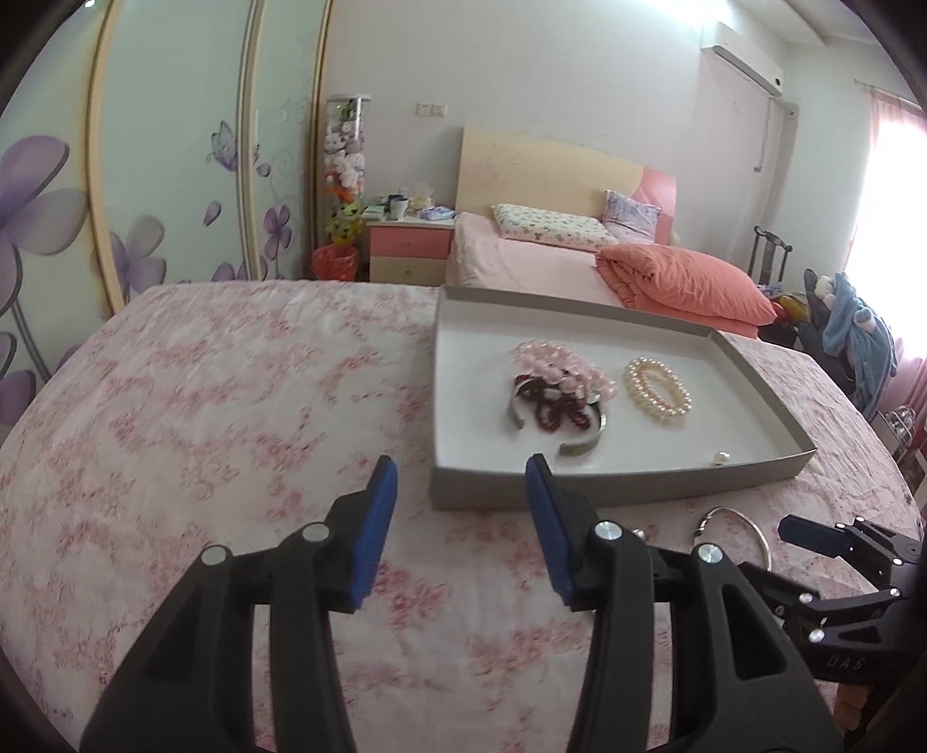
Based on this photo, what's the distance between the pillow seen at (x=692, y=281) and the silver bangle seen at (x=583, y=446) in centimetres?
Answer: 119
